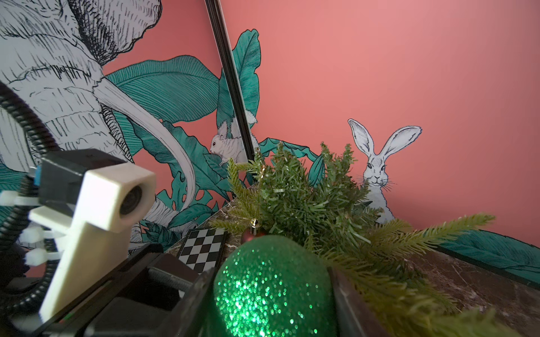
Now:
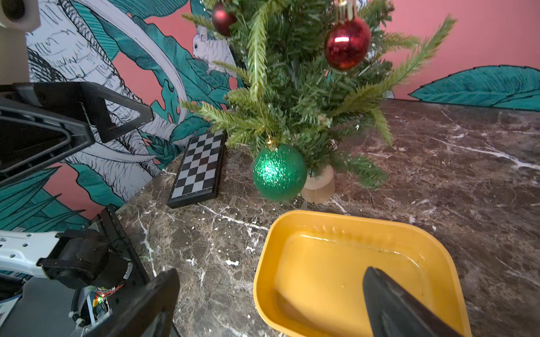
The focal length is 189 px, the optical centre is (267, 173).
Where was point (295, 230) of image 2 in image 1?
out of view
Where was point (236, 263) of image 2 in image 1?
out of view
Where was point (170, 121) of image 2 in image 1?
[173, 209]
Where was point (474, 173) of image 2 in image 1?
out of view
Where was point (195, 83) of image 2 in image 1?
[207, 174]
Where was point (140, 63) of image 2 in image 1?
[158, 158]
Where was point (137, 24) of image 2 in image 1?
[166, 127]
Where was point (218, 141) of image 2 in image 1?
[217, 244]
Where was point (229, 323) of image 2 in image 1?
out of view
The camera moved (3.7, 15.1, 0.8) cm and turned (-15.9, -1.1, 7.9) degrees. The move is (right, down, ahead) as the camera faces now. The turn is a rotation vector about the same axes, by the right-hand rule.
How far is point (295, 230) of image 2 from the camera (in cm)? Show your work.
Match in image 1: out of view, so can't triangulate
Depth by eye ≈ 35.4 cm
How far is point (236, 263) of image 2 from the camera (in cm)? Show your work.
Match in image 1: out of view, so can't triangulate
Depth by eye ≈ 37.6 cm
